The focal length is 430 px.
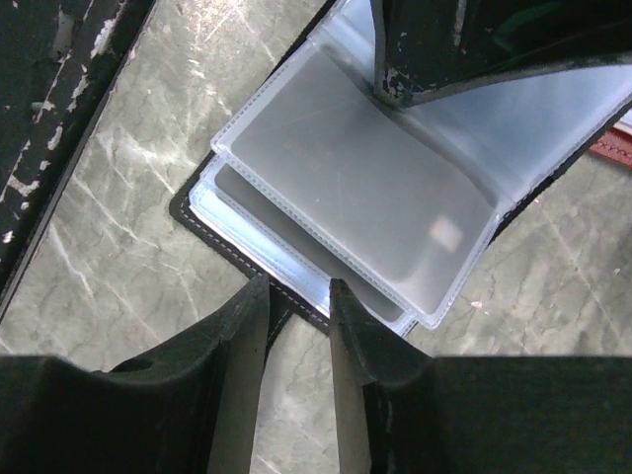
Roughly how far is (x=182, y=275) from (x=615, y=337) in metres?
0.182

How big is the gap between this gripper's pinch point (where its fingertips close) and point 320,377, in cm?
5.2

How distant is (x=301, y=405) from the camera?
0.182 m

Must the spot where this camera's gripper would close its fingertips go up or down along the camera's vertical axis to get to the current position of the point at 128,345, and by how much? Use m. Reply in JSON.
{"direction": "down", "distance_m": 0.026}

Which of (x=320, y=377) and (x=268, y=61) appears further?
(x=320, y=377)

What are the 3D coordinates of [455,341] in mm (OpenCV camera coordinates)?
(58, 43, 178)

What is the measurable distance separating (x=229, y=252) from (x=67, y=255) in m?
0.063

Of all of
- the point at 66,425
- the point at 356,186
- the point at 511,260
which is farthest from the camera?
the point at 511,260

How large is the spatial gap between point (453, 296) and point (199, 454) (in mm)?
115

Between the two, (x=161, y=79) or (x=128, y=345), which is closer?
(x=161, y=79)

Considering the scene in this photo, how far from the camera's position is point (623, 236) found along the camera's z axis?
0.563ft

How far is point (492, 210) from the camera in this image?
157mm

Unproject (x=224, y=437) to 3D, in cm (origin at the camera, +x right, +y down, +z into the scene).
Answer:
(-1.7, 3.8, 8.0)

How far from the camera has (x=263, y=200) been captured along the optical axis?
15.5 centimetres

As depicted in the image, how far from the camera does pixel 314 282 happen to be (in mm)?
165

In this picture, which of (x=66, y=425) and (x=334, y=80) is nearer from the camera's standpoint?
(x=66, y=425)

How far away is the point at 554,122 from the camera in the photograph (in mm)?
148

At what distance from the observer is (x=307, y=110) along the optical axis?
0.144 metres

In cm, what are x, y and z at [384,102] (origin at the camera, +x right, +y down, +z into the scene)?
(2.4, -4.7, 14.9)

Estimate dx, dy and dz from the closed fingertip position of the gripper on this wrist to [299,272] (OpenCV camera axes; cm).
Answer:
(0.1, -0.5, 1.5)

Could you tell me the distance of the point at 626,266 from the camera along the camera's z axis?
174 millimetres

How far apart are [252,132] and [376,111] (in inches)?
1.76

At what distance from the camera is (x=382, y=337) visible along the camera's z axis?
0.301 feet

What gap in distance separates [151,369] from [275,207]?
0.093m

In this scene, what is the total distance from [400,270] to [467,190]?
3.9 cm

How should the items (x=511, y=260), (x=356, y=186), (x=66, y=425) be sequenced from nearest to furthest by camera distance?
(x=66, y=425) → (x=356, y=186) → (x=511, y=260)

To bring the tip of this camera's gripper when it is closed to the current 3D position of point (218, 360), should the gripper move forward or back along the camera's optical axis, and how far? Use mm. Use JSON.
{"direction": "back", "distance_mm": 71}
